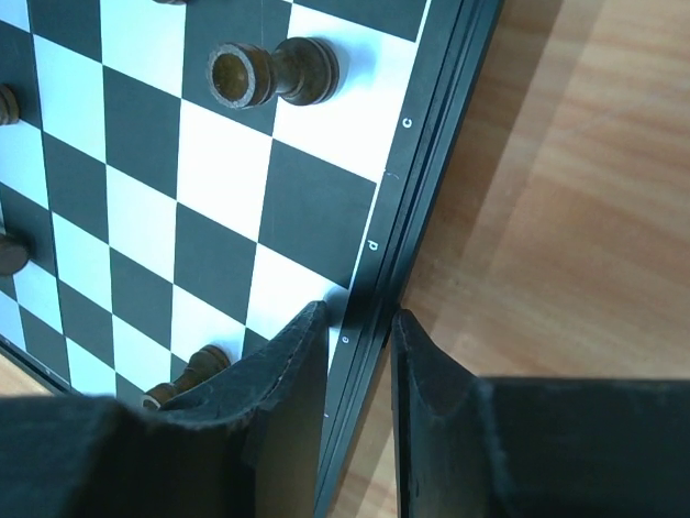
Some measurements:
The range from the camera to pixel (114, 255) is 206 mm.
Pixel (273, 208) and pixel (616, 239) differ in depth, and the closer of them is pixel (616, 239).
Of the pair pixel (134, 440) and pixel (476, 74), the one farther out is pixel (476, 74).
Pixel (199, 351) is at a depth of 200 mm.
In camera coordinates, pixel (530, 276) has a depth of 135 mm.
